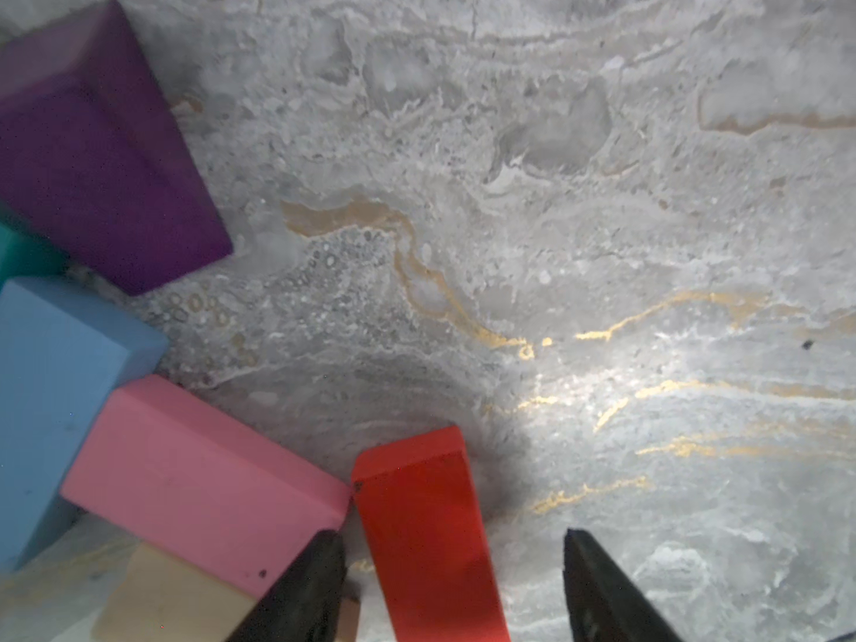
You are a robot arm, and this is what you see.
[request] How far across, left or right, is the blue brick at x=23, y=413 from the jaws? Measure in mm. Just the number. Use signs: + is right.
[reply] -97
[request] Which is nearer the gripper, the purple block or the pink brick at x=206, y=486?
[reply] pink brick
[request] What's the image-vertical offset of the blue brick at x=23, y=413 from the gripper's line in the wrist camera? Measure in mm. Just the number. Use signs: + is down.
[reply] -33
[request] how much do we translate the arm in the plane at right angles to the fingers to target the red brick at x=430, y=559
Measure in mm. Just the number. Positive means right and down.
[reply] -6, 6
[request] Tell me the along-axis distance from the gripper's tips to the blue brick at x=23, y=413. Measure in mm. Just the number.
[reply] 9
